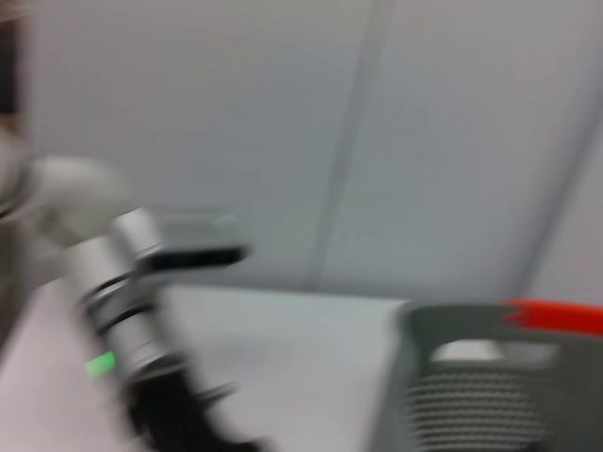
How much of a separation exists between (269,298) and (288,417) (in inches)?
8.75

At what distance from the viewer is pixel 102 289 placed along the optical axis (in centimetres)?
46.0

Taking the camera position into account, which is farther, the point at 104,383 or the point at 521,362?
the point at 104,383

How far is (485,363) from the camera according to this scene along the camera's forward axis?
1.702 feet

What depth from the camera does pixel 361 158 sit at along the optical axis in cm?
76.2

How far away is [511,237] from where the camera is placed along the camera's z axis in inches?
33.64

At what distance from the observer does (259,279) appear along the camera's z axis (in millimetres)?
832

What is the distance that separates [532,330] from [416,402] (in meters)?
0.12

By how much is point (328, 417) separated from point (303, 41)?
0.43 metres

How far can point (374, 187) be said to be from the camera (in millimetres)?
786

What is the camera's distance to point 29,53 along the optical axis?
659 mm

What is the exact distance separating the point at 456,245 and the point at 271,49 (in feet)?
1.29

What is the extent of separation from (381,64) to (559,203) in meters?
0.31

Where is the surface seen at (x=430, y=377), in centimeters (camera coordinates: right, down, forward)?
(10.9, 13.2, 50.8)

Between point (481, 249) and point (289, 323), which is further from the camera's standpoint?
point (481, 249)

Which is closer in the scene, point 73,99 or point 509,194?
point 73,99

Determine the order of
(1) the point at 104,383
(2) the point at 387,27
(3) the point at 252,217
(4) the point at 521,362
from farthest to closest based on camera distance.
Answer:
1. (3) the point at 252,217
2. (2) the point at 387,27
3. (1) the point at 104,383
4. (4) the point at 521,362

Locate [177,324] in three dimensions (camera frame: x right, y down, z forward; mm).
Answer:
(-160, 120, 710)

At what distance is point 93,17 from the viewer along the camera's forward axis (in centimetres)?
64.6

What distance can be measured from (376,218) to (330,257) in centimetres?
8.8

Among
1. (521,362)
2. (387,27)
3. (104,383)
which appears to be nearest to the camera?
(521,362)

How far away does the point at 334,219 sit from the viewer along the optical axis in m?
0.80

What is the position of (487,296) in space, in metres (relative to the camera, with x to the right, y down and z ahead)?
(0.285, 0.107, 0.903)
